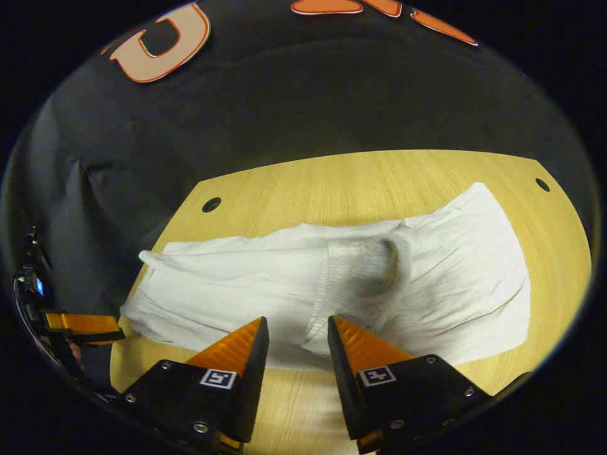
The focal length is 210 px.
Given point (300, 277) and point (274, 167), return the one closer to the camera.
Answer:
Point (300, 277)
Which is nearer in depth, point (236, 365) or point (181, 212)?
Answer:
Point (236, 365)
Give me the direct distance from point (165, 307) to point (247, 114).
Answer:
0.445 meters
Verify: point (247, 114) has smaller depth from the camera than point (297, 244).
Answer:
No
